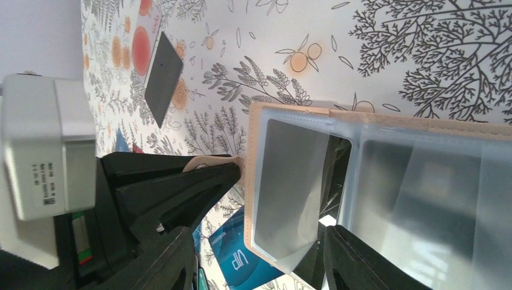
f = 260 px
Horizontal and vertical move so the jaws point at the black card at (168,63)?
Answer: Left: 9.4 cm, up: 3.7 cm
What lateral correction lines the TCP up with the blue card at (247,272)?
Answer: Left: 1.1 cm
Moving forward 14 cm along where it's aimed, does the hand stay short of the black card at (168,63)? True or false?
Answer: True
